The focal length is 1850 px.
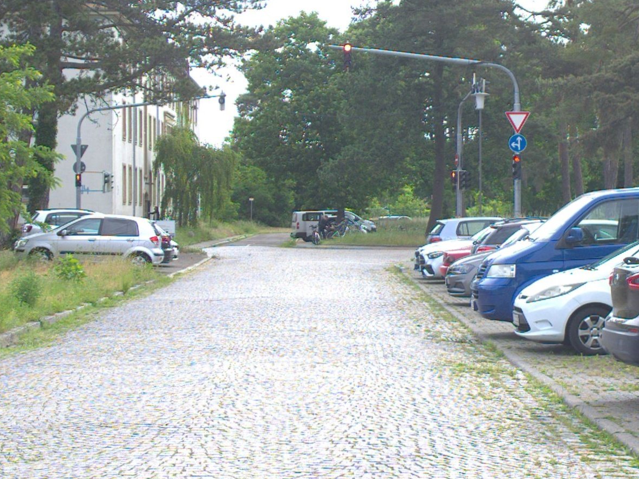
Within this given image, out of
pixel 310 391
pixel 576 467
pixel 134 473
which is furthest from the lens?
pixel 310 391

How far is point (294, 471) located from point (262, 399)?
4019 mm

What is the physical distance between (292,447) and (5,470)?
1978 millimetres

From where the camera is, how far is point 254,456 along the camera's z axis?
11.8 meters

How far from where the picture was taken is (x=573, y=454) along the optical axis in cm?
1247

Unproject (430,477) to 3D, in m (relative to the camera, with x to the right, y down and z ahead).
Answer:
(0.66, 1.39, 10.89)

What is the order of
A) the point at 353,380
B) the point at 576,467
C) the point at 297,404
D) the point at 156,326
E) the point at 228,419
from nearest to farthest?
the point at 576,467 → the point at 228,419 → the point at 297,404 → the point at 353,380 → the point at 156,326

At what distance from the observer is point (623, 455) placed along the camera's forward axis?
41.2 feet

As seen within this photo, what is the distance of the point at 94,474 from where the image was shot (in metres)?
10.9

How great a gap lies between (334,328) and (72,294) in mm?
7724

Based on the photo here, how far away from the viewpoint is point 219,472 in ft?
36.3

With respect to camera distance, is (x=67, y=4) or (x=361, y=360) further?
(x=67, y=4)

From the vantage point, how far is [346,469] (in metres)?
11.1

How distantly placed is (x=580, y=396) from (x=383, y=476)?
594cm

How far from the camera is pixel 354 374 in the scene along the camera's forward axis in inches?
705

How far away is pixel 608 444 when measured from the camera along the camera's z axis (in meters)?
13.2

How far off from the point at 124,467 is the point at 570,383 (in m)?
7.23

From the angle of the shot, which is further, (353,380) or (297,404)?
(353,380)

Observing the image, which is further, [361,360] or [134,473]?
[361,360]

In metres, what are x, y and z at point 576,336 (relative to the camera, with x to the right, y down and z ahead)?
(2.95, 1.10, 21.23)

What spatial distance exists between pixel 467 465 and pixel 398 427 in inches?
75.2

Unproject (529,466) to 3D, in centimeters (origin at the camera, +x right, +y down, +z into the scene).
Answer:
(130, 140, 1152)

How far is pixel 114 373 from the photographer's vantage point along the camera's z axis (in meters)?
18.1
